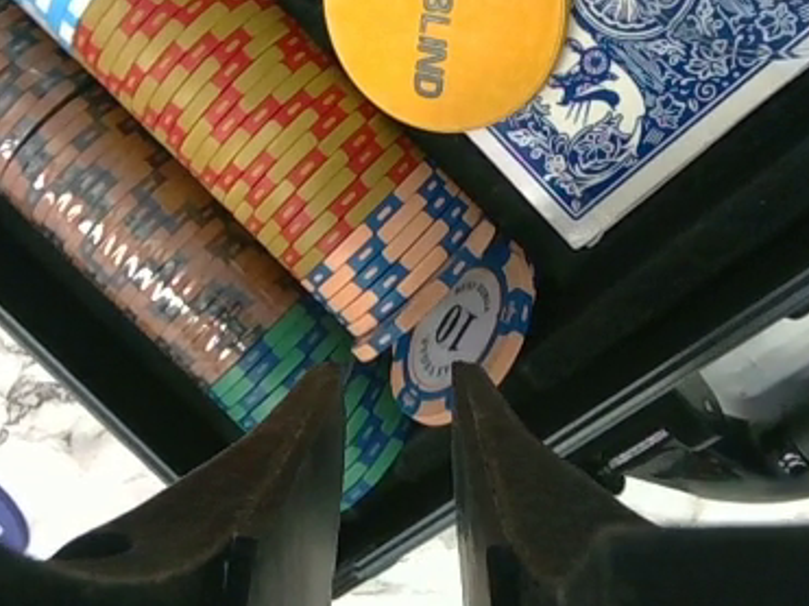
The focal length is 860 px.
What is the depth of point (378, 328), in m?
0.172
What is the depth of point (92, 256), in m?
0.193
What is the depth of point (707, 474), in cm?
18.2
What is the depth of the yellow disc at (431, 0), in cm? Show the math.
Physical span ≈ 4.7 cm
Endpoints: (325, 0), (568, 0)
Span in the image = 568 - 325 = 243 px
Depth = focal length × physical span / span in the image = 860 × 4.7 / 243 = 16.6 cm
